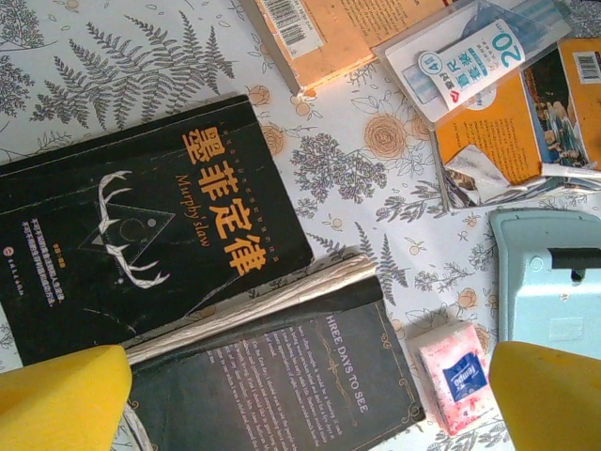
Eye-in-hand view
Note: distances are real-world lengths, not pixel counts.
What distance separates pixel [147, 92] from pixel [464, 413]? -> 0.356 m
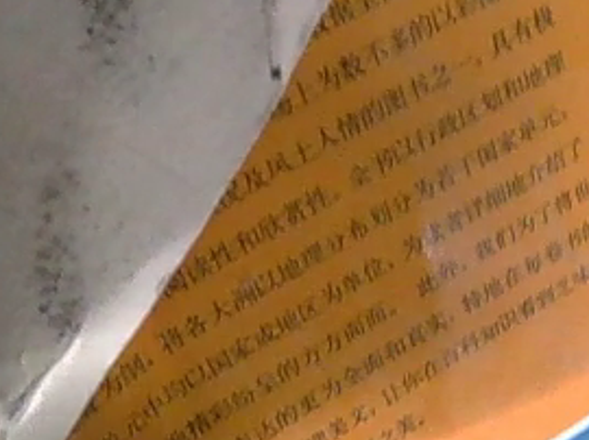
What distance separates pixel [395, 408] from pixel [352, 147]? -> 0.032 m
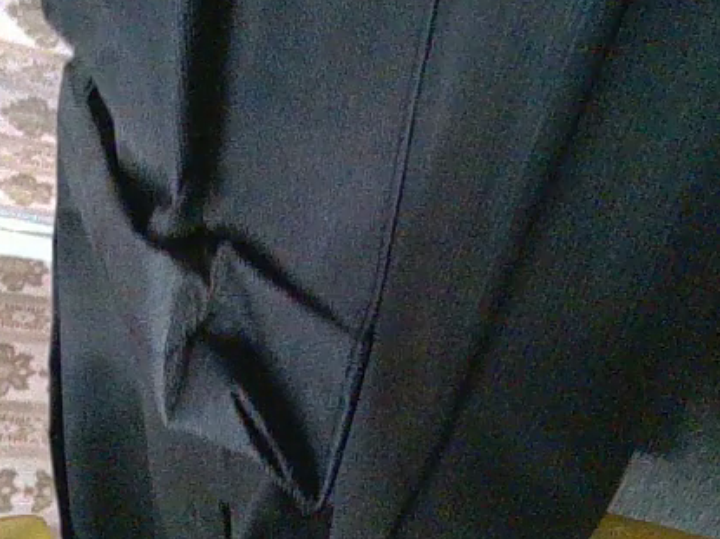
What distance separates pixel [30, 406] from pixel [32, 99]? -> 0.363 m
